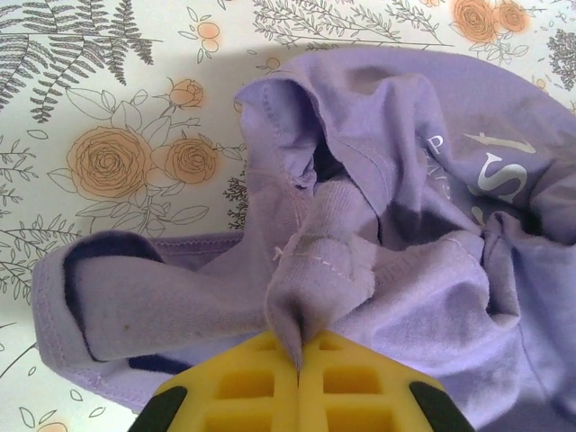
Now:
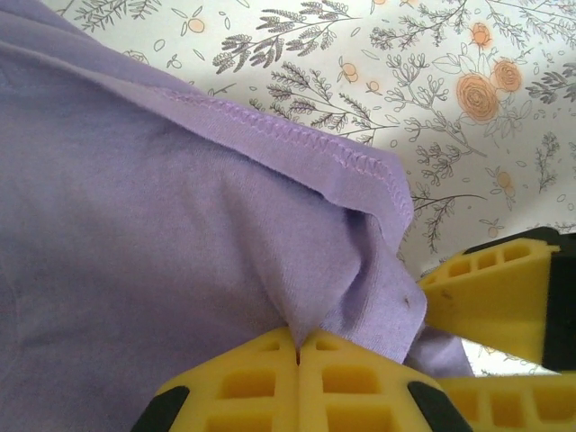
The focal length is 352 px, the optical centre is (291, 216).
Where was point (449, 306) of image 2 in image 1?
out of view
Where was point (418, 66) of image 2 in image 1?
out of view
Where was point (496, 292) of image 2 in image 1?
out of view
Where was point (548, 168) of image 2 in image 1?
out of view
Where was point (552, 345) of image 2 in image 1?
out of view
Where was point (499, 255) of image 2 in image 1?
out of view
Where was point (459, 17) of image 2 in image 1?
out of view
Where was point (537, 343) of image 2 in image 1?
out of view
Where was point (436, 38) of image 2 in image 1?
out of view
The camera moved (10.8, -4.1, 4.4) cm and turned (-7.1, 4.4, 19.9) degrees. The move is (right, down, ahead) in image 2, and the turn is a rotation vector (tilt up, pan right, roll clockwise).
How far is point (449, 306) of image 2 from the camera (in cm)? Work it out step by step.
In image 1: out of view, so can't triangulate
Estimated depth ≈ 15.6 cm
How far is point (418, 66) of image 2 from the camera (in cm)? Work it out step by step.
In image 1: out of view, so can't triangulate
Estimated depth ≈ 25.1 cm
